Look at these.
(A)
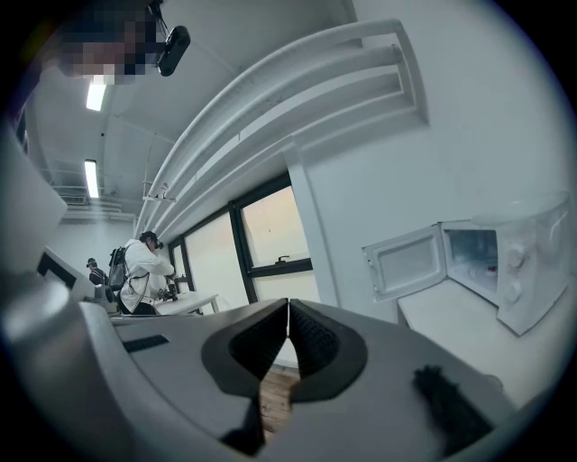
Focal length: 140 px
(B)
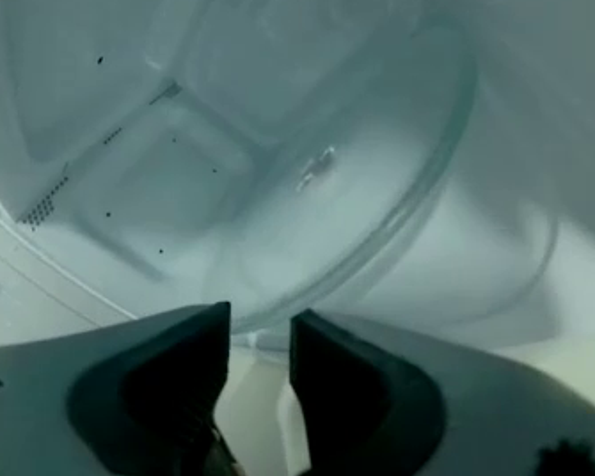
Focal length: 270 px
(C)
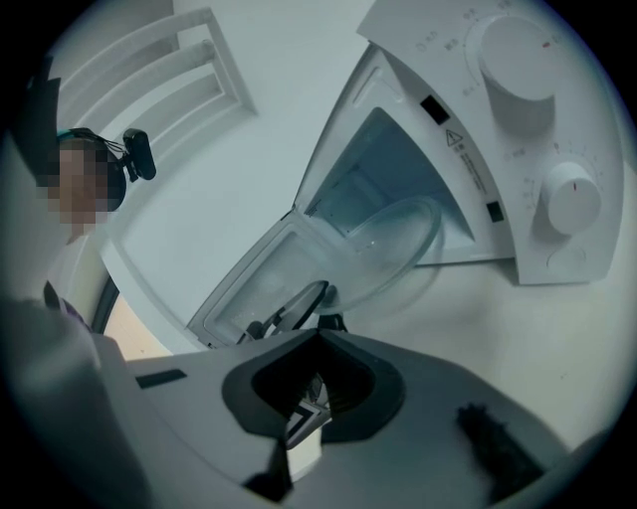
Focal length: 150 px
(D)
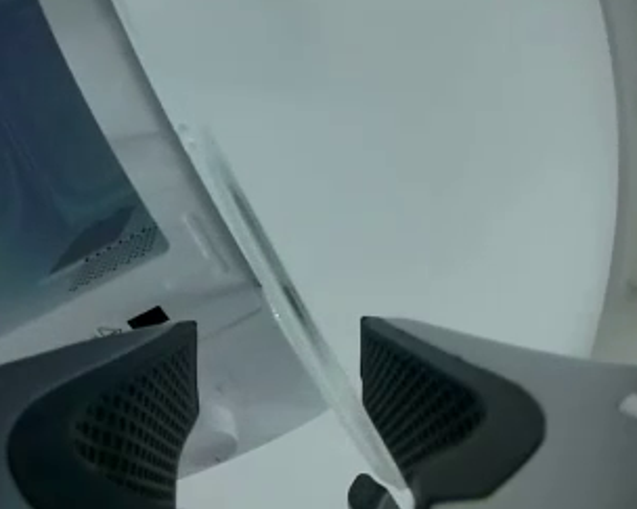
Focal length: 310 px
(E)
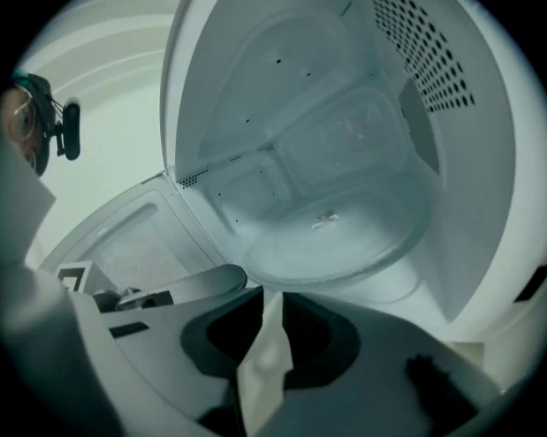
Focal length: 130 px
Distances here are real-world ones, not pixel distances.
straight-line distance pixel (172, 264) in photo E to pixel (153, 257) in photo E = 3 cm
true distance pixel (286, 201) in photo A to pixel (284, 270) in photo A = 65 cm
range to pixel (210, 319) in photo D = 18 cm
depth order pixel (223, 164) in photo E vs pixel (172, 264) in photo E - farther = Pixel (223, 164) in photo E
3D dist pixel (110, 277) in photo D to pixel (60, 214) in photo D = 27 cm
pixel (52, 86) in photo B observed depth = 10 cm
